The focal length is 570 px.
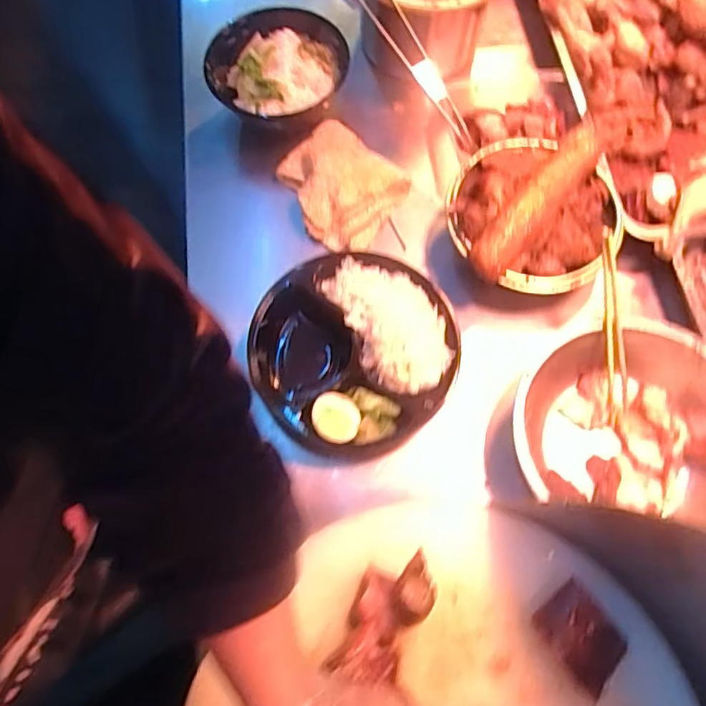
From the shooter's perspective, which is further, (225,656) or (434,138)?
(434,138)

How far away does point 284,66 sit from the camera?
2.319 ft

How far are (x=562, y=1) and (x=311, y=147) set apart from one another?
0.380 metres

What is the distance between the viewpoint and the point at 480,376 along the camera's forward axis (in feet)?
2.012

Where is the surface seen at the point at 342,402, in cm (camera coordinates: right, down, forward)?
(-1.0, 4.8, 55.7)

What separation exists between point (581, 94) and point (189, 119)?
517mm

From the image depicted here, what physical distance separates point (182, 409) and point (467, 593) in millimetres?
316

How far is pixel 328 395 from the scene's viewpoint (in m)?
0.559

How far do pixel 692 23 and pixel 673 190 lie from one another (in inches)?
9.41

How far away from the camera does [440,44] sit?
2.593 ft

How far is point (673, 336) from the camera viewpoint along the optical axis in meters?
0.559

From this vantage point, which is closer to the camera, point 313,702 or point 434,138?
point 313,702

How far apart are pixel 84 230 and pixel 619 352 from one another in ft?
1.686

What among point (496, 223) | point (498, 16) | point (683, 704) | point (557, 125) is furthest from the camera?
point (498, 16)

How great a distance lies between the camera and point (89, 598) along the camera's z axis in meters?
0.396

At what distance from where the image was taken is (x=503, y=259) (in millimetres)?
571

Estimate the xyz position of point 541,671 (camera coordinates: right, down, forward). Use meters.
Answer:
(0.157, 0.265, 0.477)

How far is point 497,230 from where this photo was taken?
1.885 feet

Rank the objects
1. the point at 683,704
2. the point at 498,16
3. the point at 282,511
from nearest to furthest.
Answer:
the point at 282,511 → the point at 683,704 → the point at 498,16

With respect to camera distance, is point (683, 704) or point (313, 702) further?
point (683, 704)

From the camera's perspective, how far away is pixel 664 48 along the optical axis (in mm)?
745

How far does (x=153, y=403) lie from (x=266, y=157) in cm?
52.5

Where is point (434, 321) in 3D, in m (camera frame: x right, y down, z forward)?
(0.086, -0.033, 0.601)
